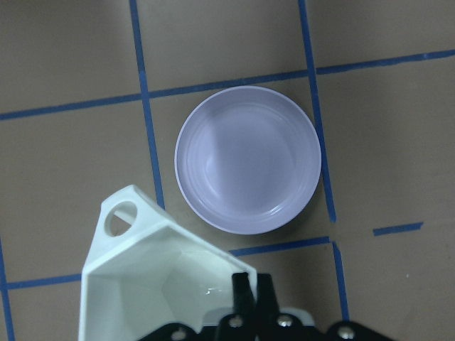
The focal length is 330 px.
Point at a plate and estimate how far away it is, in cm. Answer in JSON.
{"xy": [245, 159], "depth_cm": 46.8}
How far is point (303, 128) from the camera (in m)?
0.459
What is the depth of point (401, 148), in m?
0.474
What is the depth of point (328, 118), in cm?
47.3
